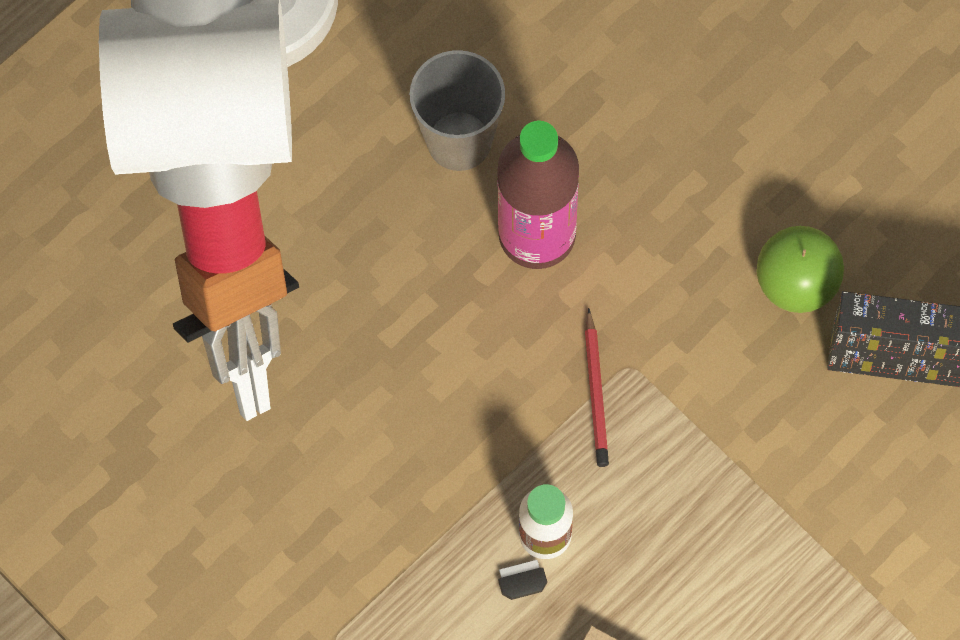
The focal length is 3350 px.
how far between the cup at x=457, y=107 and the pencil at x=596, y=393
Use metres. Tell me briefly.
About 0.28 meters, straight-line.
camera to the spot at x=146, y=532 distance pls
Use metres. Tell me briefly.
Maybe 2.74 meters.
Please tell me the depth of the bottle at x=537, y=197 as seen from the camera. Use metres. Tell me briefly.
Roughly 2.67 meters.
distance camera the pencil at x=596, y=393
Use metres. Tell me briefly.
Looks like 2.77 meters.
What's the z-distance of the cup at x=457, y=107 from the camera in metres? Tell me briefly.
2.85 meters from the camera.
Quick one: depth of the spot at x=35, y=287 in metres? Tell me briefly.
Around 2.81 meters.
Of the spot at x=19, y=38 and the spot at x=476, y=339, which sits deeper in the scene? Answer in a sentence.
The spot at x=19, y=38 is farther.
